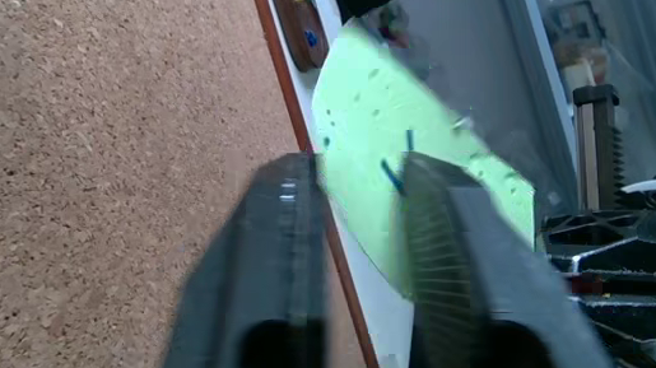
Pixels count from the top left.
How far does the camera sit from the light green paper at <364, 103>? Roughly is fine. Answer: About 5 in.
